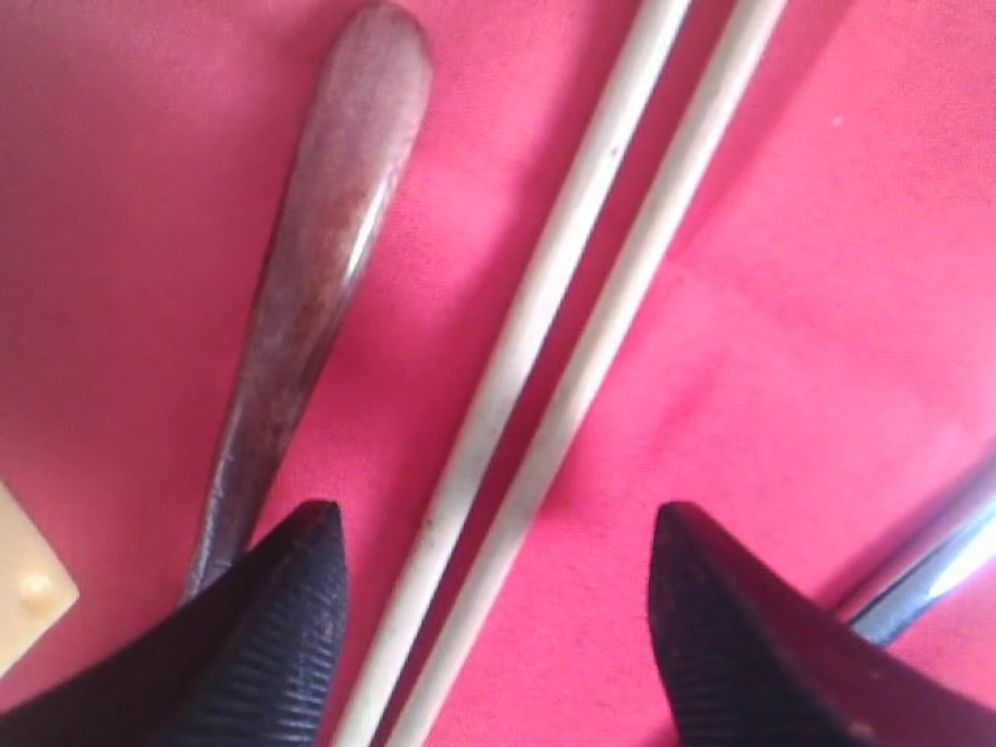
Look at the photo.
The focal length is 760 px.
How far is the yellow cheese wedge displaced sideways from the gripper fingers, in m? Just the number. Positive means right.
-0.078
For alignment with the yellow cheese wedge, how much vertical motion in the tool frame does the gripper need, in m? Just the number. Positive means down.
+0.011
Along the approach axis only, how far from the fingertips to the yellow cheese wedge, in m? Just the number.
0.007
